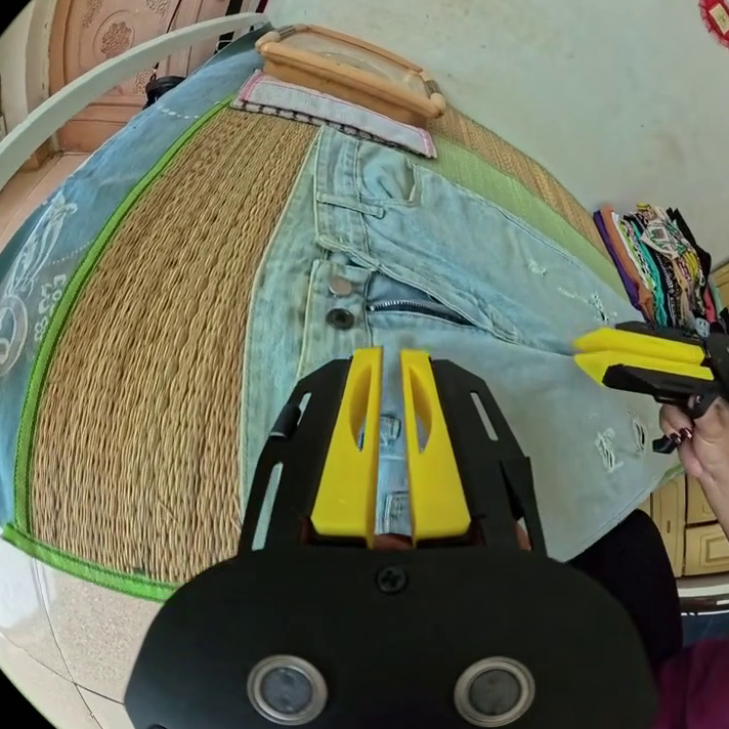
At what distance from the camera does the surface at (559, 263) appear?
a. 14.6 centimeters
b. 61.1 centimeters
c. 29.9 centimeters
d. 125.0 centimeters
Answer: b
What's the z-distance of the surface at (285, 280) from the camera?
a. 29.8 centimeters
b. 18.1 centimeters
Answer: a
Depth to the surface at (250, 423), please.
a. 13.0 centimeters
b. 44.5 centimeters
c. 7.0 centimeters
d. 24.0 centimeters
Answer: d
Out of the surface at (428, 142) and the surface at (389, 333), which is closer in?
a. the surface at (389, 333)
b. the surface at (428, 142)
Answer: a
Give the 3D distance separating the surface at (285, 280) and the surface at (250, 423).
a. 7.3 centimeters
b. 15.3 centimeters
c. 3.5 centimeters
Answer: b
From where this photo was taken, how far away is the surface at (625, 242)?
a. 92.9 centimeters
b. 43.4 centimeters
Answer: a
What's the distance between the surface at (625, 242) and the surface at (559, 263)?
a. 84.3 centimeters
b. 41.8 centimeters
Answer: a
